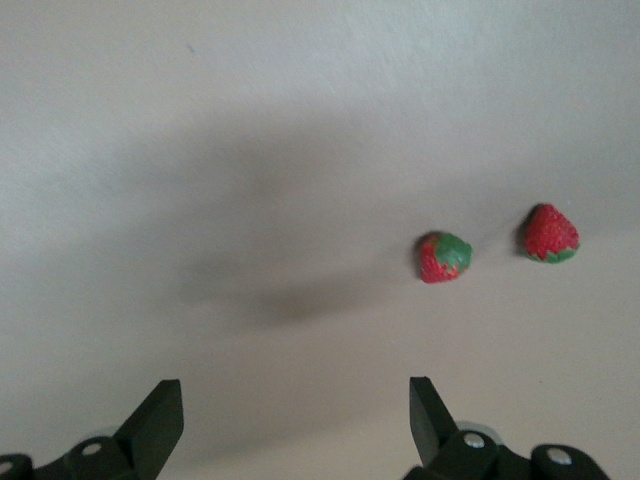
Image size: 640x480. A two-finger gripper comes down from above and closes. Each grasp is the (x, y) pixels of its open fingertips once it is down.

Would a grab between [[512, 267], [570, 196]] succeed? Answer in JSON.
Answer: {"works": true}

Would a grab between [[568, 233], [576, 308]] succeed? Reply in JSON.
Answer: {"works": false, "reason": "finger_hits_object"}

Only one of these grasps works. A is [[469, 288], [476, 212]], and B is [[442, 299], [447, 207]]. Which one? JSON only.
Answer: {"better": "B", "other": "slips"}

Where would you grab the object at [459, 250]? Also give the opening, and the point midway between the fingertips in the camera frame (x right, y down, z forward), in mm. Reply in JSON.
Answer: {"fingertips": [[404, 280], [479, 230]], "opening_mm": 59, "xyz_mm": [80, 10, 261]}

